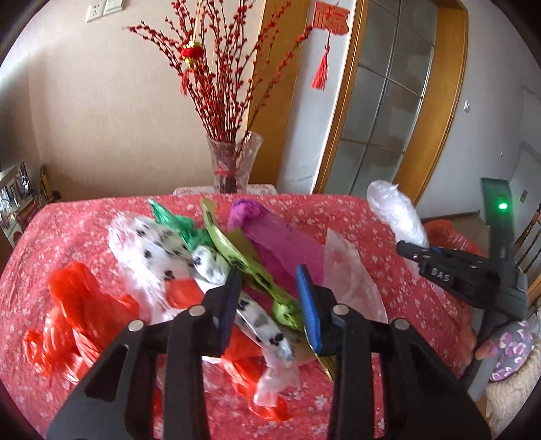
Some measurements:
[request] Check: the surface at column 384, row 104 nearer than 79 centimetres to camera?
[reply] No.
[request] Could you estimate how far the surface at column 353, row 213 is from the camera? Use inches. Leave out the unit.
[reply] 13.7
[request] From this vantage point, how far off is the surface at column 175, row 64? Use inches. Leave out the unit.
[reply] 12.9
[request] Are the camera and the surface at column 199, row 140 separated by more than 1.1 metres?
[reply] No.
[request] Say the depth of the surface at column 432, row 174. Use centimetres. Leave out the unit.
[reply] 119.9
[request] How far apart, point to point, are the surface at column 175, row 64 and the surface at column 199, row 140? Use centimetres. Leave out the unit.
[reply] 40.6
